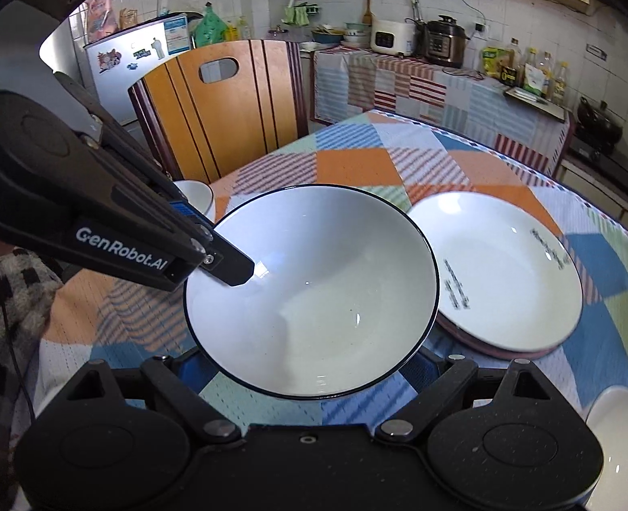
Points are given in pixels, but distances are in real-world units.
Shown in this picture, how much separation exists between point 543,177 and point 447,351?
45.5 centimetres

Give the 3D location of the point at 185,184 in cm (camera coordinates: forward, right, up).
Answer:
(34.0, -15.6, 8.7)

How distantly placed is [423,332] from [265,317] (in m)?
0.075

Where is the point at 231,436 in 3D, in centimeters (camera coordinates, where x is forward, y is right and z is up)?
(5.3, -1.7, -3.6)

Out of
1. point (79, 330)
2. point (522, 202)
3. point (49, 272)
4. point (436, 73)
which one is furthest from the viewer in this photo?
point (436, 73)

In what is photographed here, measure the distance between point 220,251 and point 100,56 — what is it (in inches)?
49.19

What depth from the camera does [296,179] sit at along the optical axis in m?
0.432

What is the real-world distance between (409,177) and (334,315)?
34.4 cm

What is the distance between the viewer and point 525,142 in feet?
3.066

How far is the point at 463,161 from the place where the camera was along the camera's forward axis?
469 mm

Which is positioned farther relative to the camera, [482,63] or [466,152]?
[482,63]

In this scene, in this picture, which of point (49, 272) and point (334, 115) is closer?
point (49, 272)

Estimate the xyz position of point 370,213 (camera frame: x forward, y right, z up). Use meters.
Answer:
(0.160, 0.030, 0.023)

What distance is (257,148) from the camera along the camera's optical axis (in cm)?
68.3

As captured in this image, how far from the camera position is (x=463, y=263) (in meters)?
0.281

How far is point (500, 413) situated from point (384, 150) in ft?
1.618

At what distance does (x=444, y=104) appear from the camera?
3.648 ft

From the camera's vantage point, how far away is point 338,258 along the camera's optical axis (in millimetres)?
164

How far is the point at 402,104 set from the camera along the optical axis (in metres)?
1.257

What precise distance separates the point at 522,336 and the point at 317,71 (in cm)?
165.8

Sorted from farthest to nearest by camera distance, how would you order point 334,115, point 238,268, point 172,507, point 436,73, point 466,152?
point 334,115 > point 436,73 > point 466,152 > point 238,268 > point 172,507

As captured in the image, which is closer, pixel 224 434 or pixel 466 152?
pixel 224 434

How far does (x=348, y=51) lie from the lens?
1.330 meters
